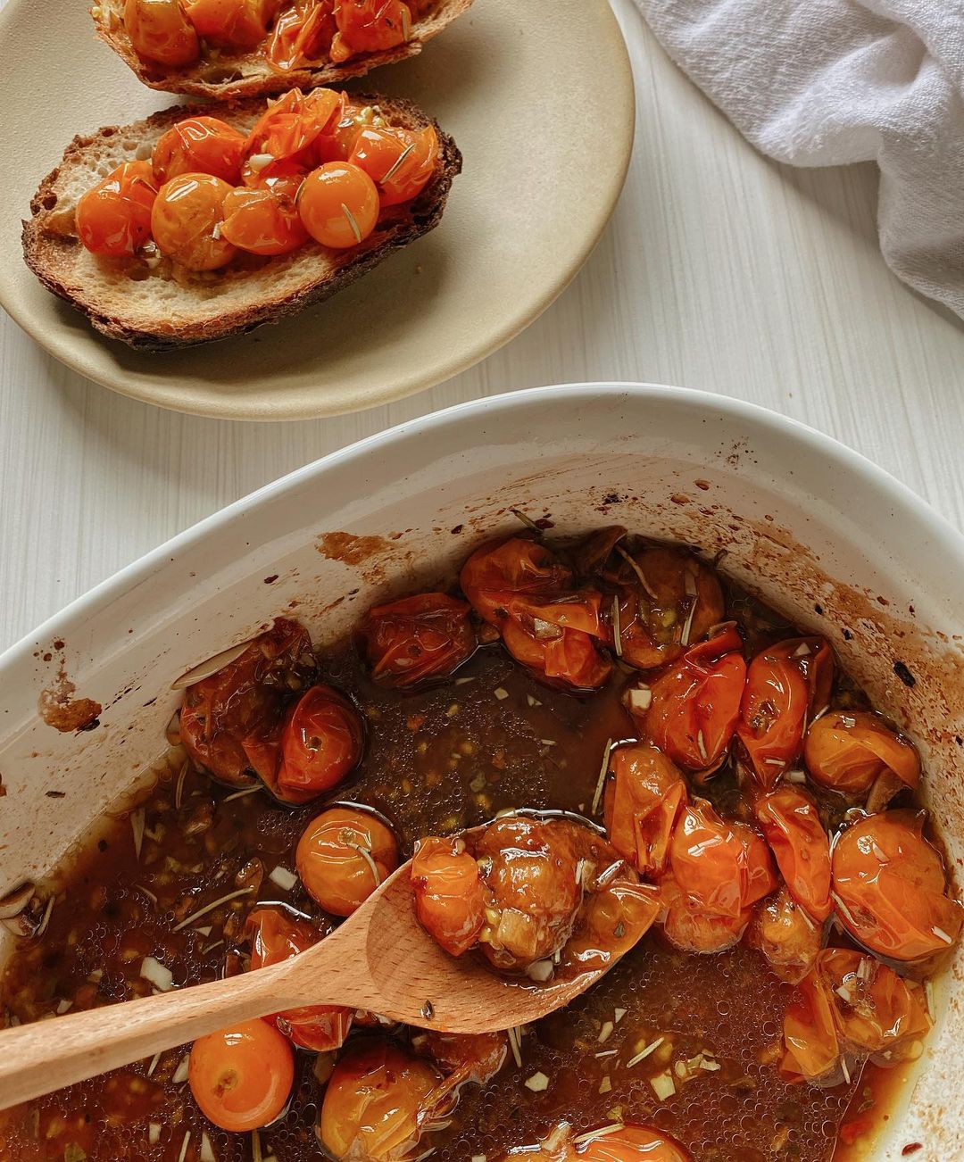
Prompt: How far back from the lens is the burst tomato @ (783, 703) (cm)?
Response: 33.8 cm

Prompt: Work out how far the roasted cherry tomato @ (246, 705) is from the camera's viewpoint. Answer in cm.
Response: 33.3 cm

Prompt: how far away is point (518, 283) from the camera in this shot
Answer in cm.
Response: 34.6 cm

Prompt: I'd like the distance from the camera to point (262, 721). Answer in cm.
Response: 33.8 cm

Prompt: Calculate the distance from point (262, 721) to the roasted cherry tomato @ (246, 705). Answer in cm.
Response: 0.6 cm

Prompt: What's the range from the camera to point (141, 298) (cm)?
Response: 34.6 cm

Prompt: Can you estimate how far point (237, 687) is from the burst tomato @ (783, 703) (cm)?
Response: 11.2 cm

